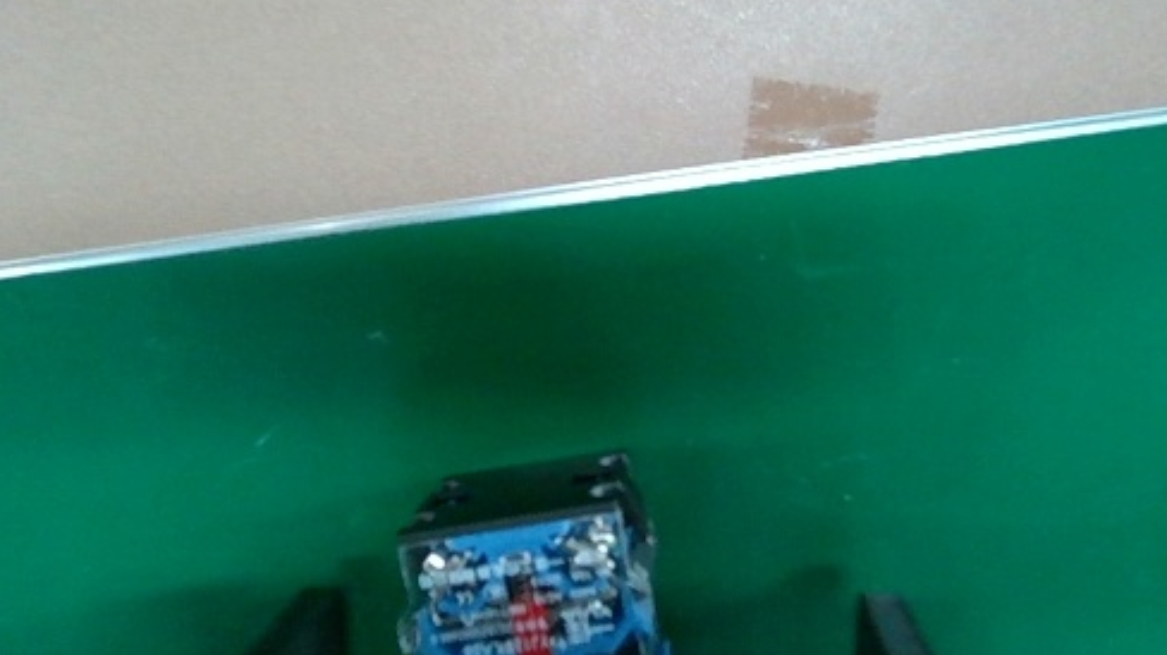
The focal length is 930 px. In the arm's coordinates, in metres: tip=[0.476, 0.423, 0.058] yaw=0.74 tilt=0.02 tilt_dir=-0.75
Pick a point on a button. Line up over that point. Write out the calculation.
Button: pixel (534, 629)
Going straight down, the gripper lands at: (609, 622)
Error right in the image ≈ -0.007 m
Error up in the image ≈ 0.019 m
Image right, in the arm's axes = (cos(yaw), sin(yaw)) = (cos(0.74), sin(0.74)) = (0.738, 0.674)
Image up, in the arm's axes = (-sin(yaw), cos(yaw)) = (-0.674, 0.738)
Move = error right × image right + error up × image up = -0.007 × (0.738, 0.674) + 0.019 × (-0.674, 0.738) = (-0.018, 0.009) m
New position = tip + move = (0.476, 0.423) + (-0.018, 0.009) = (0.458, 0.432) m
Length of the move = √((-0.018)² + 0.009²) = 0.02012 m
Lined up already (within 0.02 m)? 0.02012 ≥ 0.02, so no
